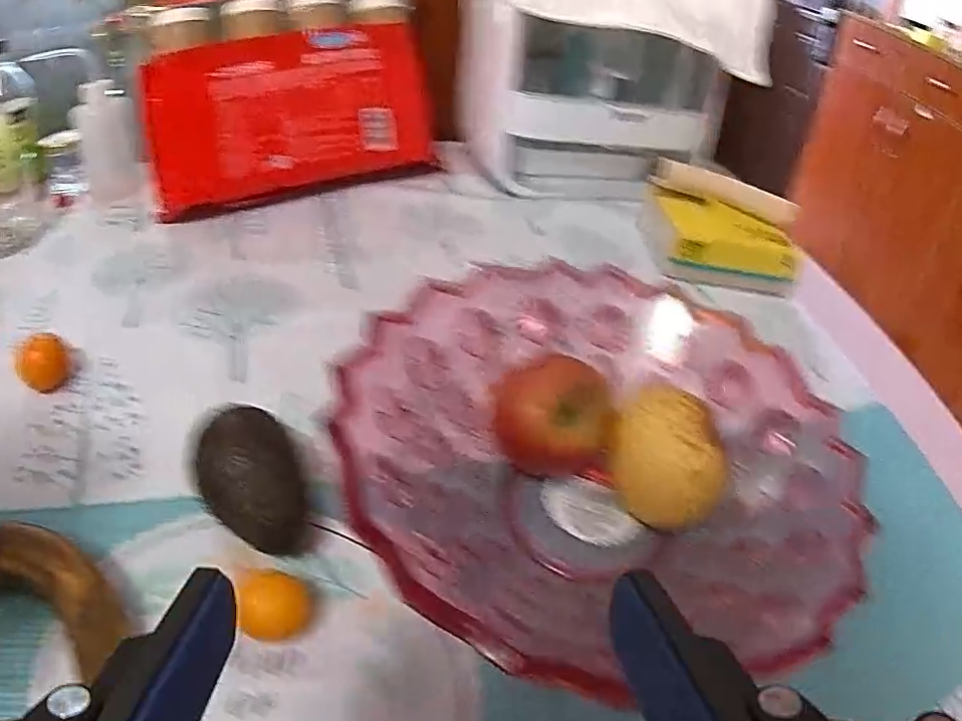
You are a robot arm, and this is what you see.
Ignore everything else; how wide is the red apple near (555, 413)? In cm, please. 6 centimetres
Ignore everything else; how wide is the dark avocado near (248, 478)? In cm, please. 5 centimetres
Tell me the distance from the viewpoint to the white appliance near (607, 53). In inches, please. 20 inches
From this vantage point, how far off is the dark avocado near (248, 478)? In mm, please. 273 millimetres
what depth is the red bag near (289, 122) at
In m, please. 0.52 metres
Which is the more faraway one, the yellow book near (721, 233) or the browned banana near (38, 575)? the yellow book
